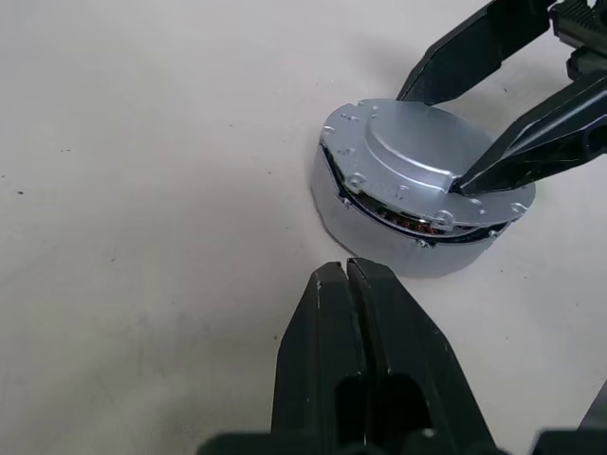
Prompt: Estimate the distance that separates the spot at pixel (396, 163) and the motor housing at (379, 233). (in millimetres)
Response: roughly 29 mm

Prompt: What depth would a depth sensor at the camera report for the motor housing at (379, 233) (millimetres)?
Response: roughly 147 mm

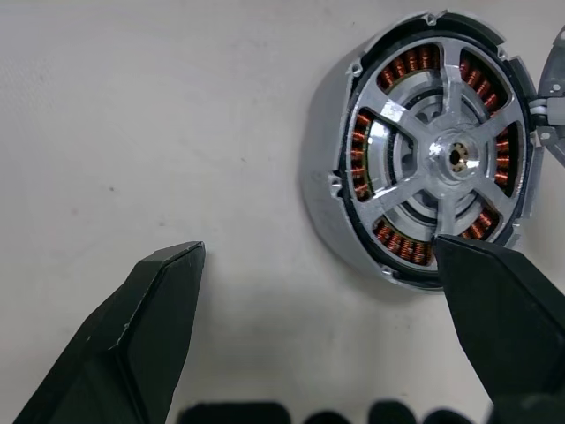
Prompt: Estimate the distance that separates the round grey metal motor housing at (424, 149) and the spot at pixel (307, 215). (in millimetres)
Response: roughly 45 mm

Prompt: What depth would a depth sensor at the camera report for the spot at pixel (254, 188) (millimetres)?
Response: roughly 118 mm

